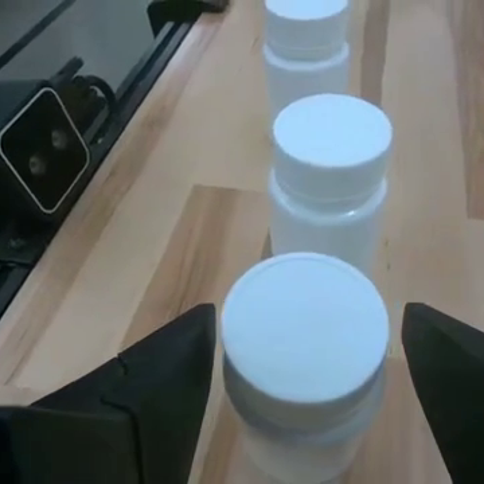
Q1. camera-relative depth of the cap seen at x=331, y=128 versus the bottle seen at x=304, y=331: closer or farther?
A1. Farther

Q2. Is the cap seen at x=331, y=128 more than 7 centimeters in width?
A2. No

Q3. Measured from the cap seen at x=331, y=128, is the bottle up or down in the camera frame?
A3. Down

